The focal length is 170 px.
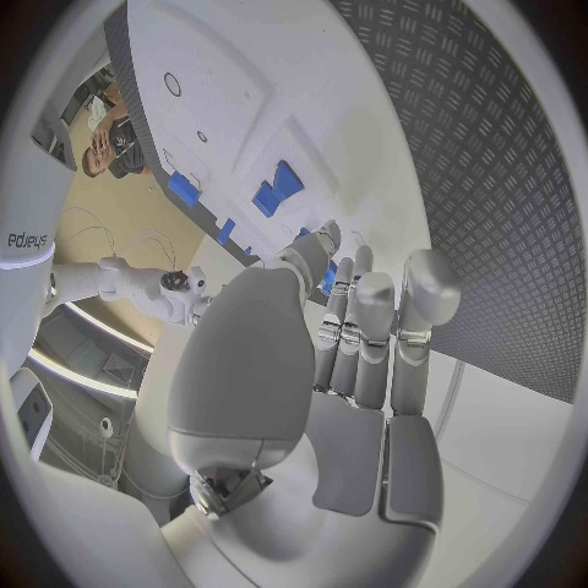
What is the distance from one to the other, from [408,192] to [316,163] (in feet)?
0.192

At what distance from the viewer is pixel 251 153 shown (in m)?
0.120

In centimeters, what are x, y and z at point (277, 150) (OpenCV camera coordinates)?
(-1.3, -8.0, 9.8)

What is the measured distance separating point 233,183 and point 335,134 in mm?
144

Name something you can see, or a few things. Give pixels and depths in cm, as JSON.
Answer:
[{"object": "gear", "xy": [278, 185], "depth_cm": 10.4}]

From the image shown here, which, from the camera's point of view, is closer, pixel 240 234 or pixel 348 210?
pixel 348 210

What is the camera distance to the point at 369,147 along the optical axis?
0.072 m

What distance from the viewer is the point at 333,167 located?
9.5cm

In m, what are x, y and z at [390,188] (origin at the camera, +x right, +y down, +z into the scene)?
(0.056, -0.052, 0.084)

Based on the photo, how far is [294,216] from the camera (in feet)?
0.553

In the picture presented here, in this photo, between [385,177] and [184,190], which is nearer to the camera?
[385,177]

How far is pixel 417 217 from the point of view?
3.44 inches

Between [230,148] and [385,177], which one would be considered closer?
[385,177]

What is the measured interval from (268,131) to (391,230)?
0.105 metres

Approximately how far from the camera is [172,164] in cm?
17.1

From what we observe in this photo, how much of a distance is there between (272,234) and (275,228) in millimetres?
20

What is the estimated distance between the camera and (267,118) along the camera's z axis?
0.084 meters

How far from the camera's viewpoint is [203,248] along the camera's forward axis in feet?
4.520
